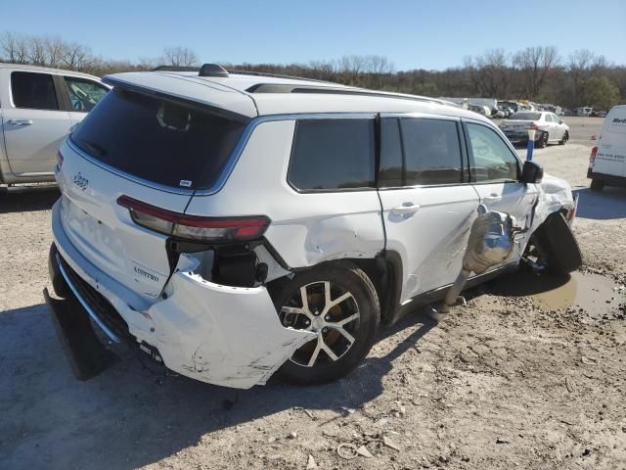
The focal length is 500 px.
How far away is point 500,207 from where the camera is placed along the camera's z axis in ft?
13.9

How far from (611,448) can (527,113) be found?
82.5 feet

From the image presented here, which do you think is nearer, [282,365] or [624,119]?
[282,365]

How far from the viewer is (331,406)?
121 inches

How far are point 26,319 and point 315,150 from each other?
264 cm

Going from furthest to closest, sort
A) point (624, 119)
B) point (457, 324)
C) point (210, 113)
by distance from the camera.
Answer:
point (624, 119) → point (457, 324) → point (210, 113)

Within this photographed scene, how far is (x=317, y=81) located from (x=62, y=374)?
274cm

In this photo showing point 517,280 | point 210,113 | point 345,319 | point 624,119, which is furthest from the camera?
point 624,119

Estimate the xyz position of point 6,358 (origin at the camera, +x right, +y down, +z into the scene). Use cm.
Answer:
(-203, 82, 333)

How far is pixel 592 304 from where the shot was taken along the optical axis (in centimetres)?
512

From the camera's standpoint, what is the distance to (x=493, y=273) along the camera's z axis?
474cm

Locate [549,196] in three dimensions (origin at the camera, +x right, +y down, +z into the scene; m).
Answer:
(2.36, -0.39, 5.02)

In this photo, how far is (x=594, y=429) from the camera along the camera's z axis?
9.99ft

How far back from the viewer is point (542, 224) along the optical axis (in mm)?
5332

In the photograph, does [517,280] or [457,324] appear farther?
[517,280]

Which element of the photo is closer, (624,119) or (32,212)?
(32,212)

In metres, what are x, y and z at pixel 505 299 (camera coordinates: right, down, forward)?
(1.91, 0.64, 4.99)

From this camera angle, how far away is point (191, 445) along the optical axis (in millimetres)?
2699

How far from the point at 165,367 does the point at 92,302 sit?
0.64m

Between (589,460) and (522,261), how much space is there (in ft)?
10.8

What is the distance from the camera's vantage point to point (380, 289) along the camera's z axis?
347 centimetres

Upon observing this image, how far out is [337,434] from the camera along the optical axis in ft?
9.36

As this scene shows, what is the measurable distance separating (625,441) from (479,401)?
0.82m
